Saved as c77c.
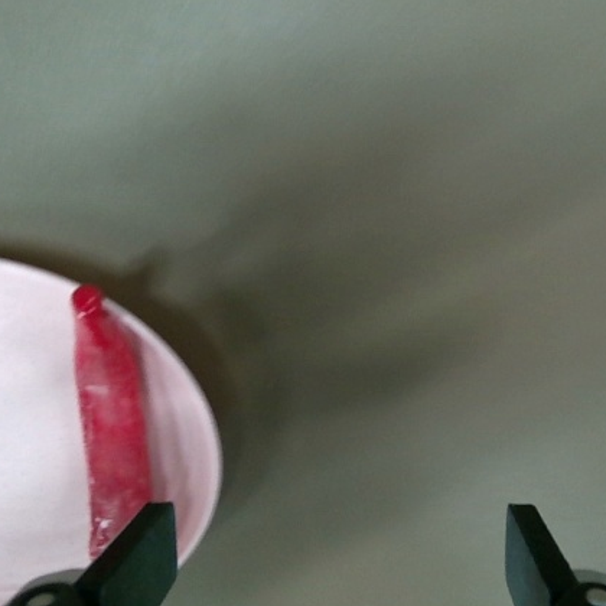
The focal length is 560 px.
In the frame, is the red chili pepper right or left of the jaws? left
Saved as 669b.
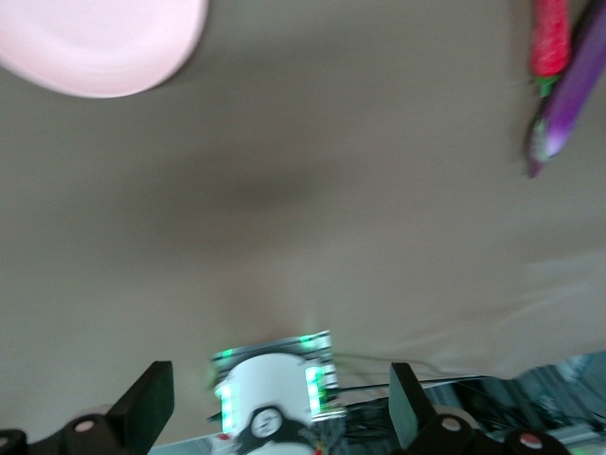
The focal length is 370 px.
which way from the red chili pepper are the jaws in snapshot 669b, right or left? left
